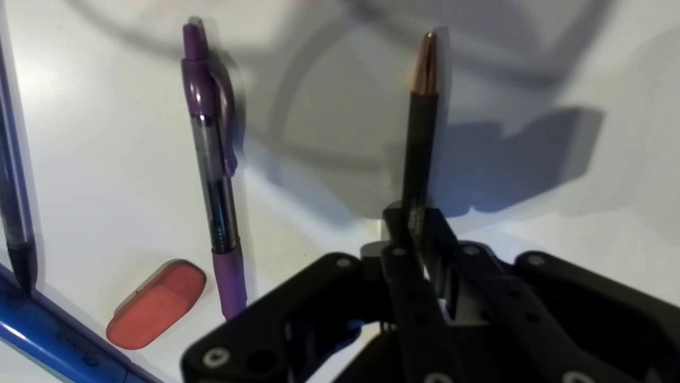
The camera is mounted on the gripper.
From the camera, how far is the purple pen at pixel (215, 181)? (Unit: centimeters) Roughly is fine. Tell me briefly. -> Looks like 16 cm.
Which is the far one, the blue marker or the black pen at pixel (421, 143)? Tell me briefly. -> The blue marker.
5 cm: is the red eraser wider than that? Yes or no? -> No.
